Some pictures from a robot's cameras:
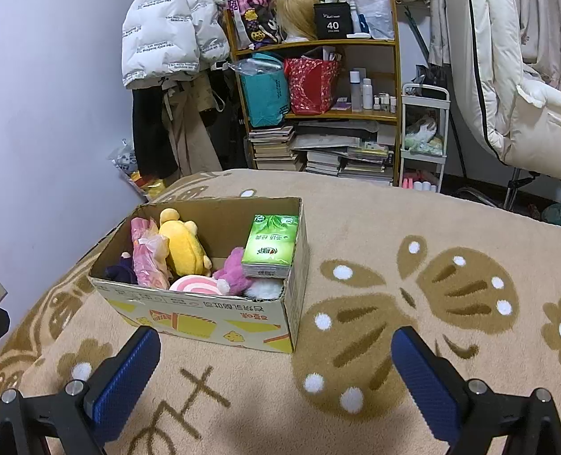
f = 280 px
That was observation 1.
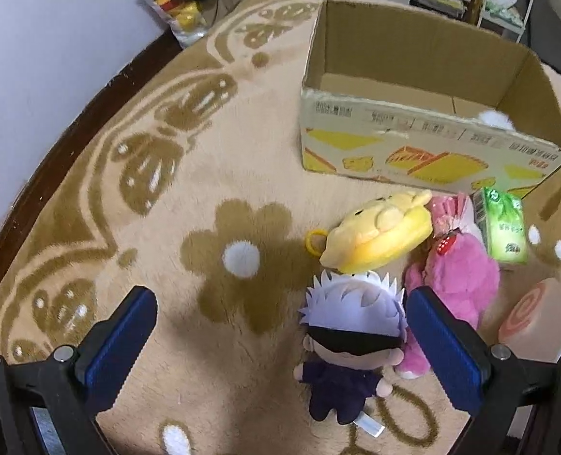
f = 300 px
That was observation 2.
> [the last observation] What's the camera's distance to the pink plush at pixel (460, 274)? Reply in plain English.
Relative to the camera, the pink plush at pixel (460, 274) sits at a depth of 17.7 centimetres.
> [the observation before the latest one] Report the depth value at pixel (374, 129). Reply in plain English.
The depth of pixel (374, 129) is 110.3 centimetres.
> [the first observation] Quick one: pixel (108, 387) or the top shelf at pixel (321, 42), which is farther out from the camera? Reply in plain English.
Seen from the camera, of the top shelf at pixel (321, 42) and pixel (108, 387) the further one is the top shelf at pixel (321, 42).
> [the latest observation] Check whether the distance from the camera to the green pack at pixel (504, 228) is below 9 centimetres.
no
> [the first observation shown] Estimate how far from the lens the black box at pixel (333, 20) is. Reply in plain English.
The estimated depth of the black box at pixel (333, 20) from the camera is 83.6 centimetres.
